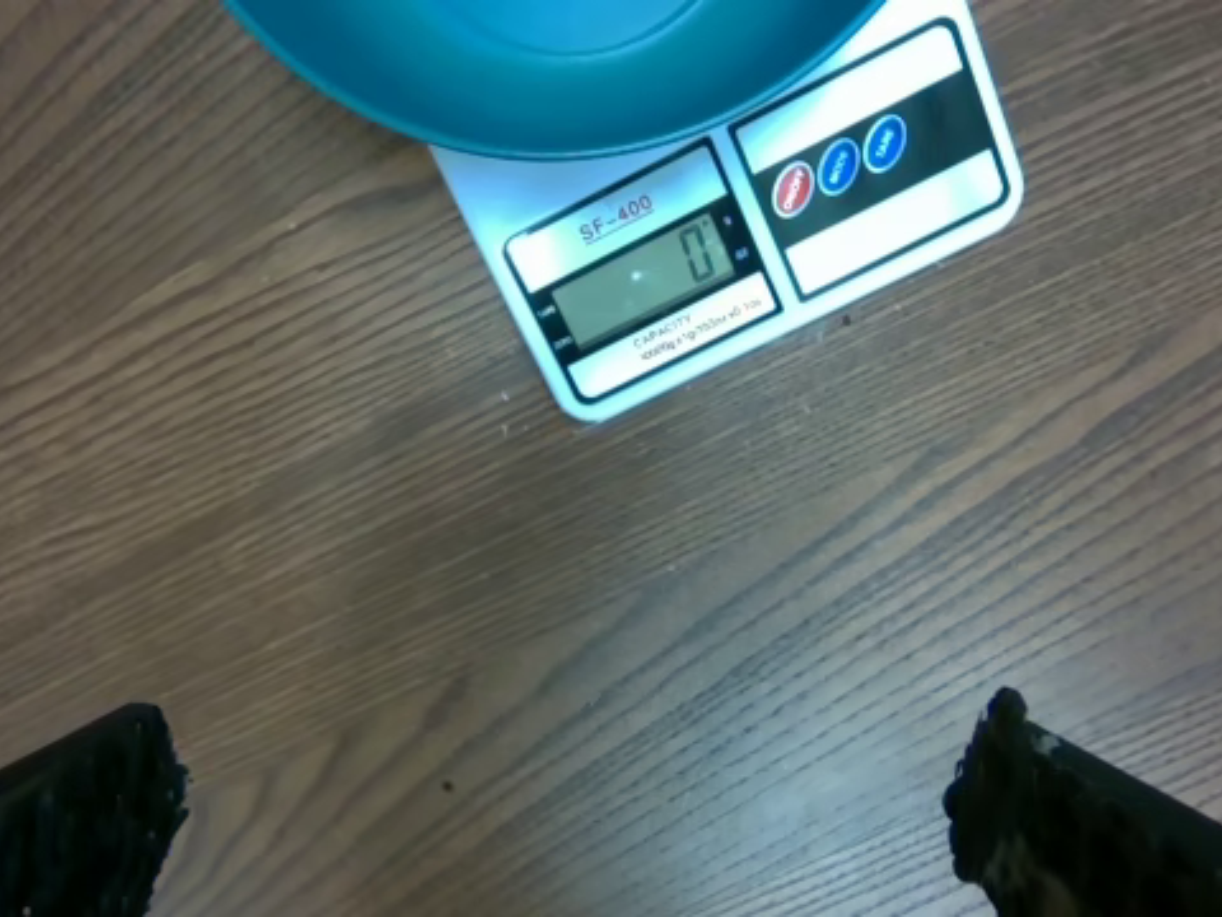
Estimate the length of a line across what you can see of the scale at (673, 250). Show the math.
Physical span ≈ 15.3 cm
Edges: (501, 289), (1003, 127)
Span in the image = √((1003 - 501)² + (289 - 127)²) = 527 px
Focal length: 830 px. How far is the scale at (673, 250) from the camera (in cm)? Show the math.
Distance = focal length × physical span / span in the image = 830 × 15.3 / 527 = 24.1 cm
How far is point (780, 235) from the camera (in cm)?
24.4
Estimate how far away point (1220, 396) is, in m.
0.264
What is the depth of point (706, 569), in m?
0.281
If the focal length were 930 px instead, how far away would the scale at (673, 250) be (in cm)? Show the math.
Distance = focal length × physical span / span in the image = 930 × 15.3 / 527 = 27.0 cm
